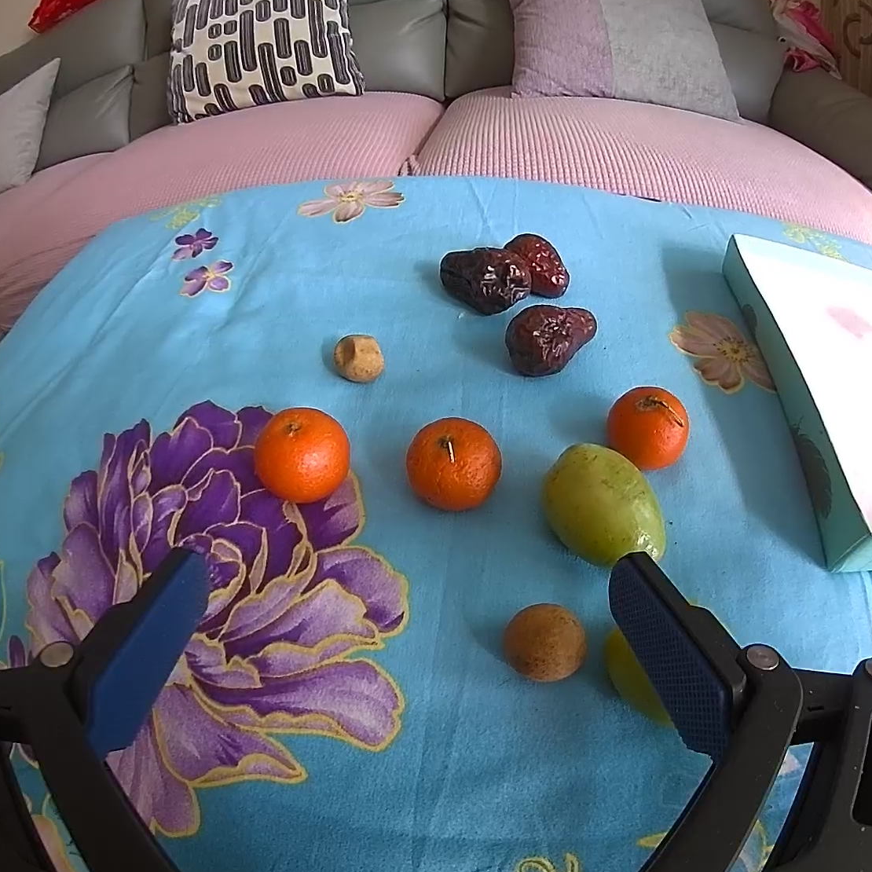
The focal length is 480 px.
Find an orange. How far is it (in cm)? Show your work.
Position in the image: (451, 458)
Endpoints: (406, 463), (501, 463)
Size in the image = 501 - 406 = 95 px
Physical size ≈ 3.5 cm
Depth = focal length * physical size / size in the image = 480 * 3.5 / 95 = 17.7 cm
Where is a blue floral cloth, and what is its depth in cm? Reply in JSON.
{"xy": [342, 720], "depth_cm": 13.1}
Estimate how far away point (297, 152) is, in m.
0.517
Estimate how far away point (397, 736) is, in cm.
12.7
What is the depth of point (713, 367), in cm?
22.4
